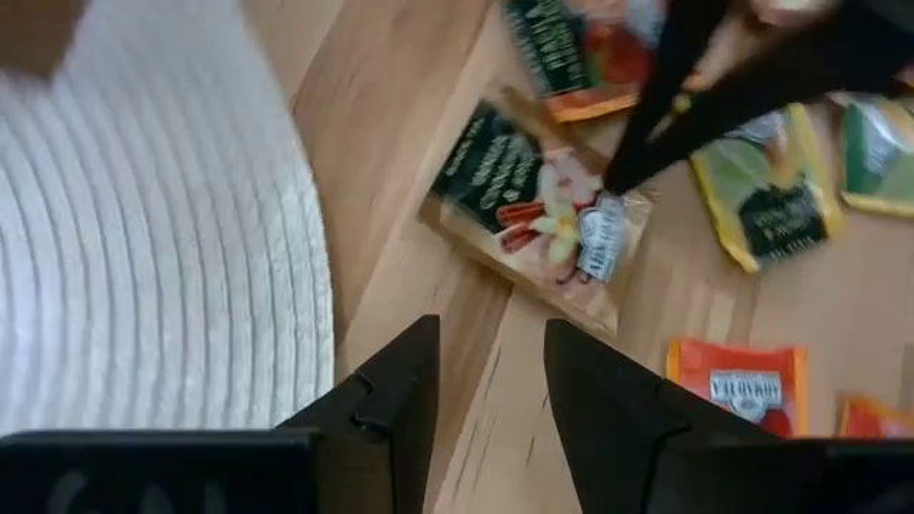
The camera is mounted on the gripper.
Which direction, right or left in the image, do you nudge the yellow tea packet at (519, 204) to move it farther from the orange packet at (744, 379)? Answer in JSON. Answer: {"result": "left"}
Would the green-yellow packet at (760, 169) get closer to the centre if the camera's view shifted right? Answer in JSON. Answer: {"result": "yes"}
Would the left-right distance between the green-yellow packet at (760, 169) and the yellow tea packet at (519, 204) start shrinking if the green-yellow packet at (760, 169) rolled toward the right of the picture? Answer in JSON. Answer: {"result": "no"}
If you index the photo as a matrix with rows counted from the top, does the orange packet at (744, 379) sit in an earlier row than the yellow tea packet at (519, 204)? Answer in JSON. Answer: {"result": "no"}
